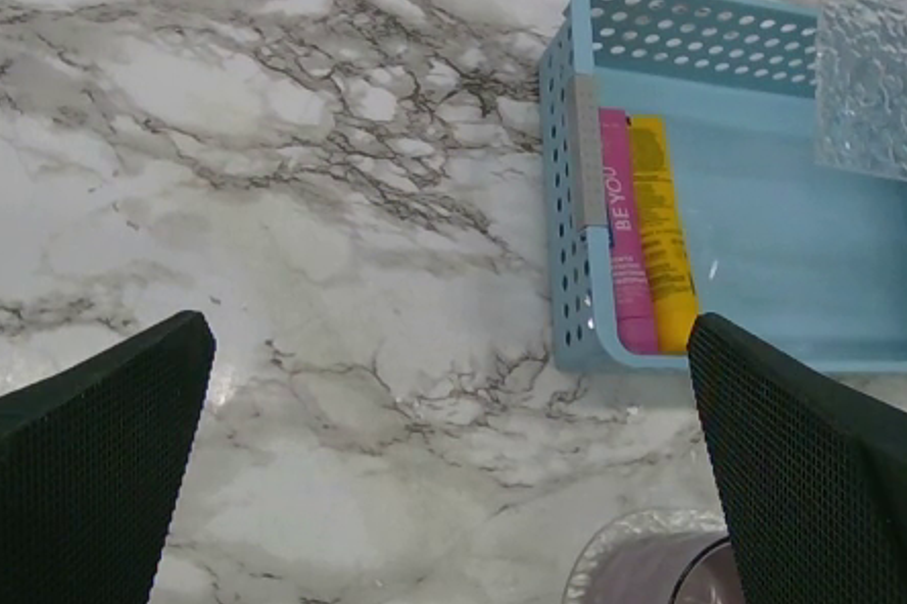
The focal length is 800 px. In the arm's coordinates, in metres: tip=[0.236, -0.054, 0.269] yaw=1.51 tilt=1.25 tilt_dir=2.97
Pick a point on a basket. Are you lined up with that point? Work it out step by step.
Basket: at (683, 37)
Going straight down, the gripper lands at: (295, 449)
Offset right in the image ≈ 0.201 m
Offset up in the image ≈ 0.239 m
Image right, in the arm's axes = (cos(yaw), sin(yaw)) = (cos(1.51), sin(1.51)) = (0.061, 0.998)
Image up, in the arm's axes = (-sin(yaw), cos(yaw)) = (-0.998, 0.061)
Move = offset right · image right + offset up · image up = 0.201 · (0.061, 0.998) + 0.239 · (-0.998, 0.061) = (-0.226, 0.215) m
New position = tip + move = (0.236, -0.054) + (-0.226, 0.215) = (0.010, 0.161) m
Distance to move = √((-0.226)² + 0.215²) = 0.312 m
Lined up (within 0.02 m)? 0.312 ≥ 0.02, so no
